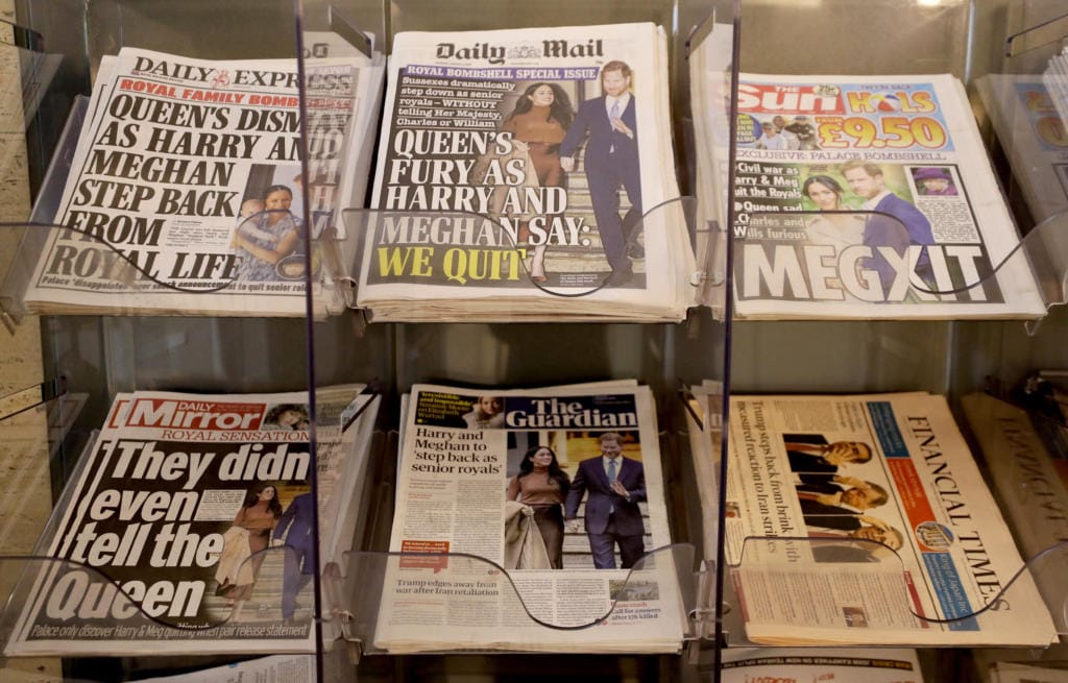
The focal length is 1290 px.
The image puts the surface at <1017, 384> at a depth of 1.51 m.
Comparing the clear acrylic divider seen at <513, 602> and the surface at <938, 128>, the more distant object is the surface at <938, 128>.
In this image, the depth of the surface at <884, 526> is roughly 1.38 m.
